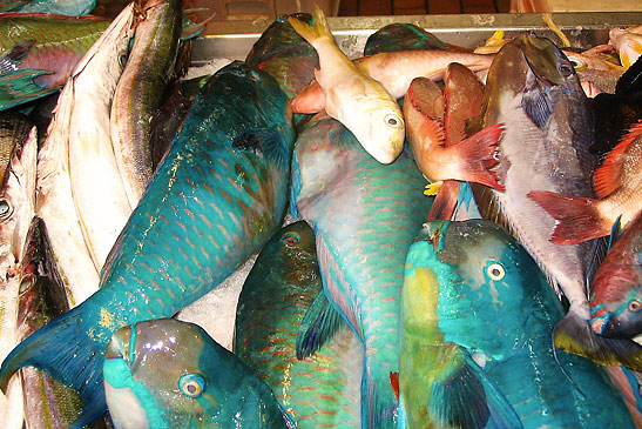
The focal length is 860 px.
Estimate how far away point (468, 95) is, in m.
1.028
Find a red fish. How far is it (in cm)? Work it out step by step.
Location: (433, 140)
Edges: (405, 98), (500, 189)
Apparent size = √((500 − 405)² + (189 − 98)²) = 132 px
Physical size ≈ 15.0 cm
Distance from the camera = focal length × physical size / apparent size = 860 × 15.0 / 132 = 97.7 cm
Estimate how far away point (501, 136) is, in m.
0.961
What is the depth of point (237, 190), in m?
1.017
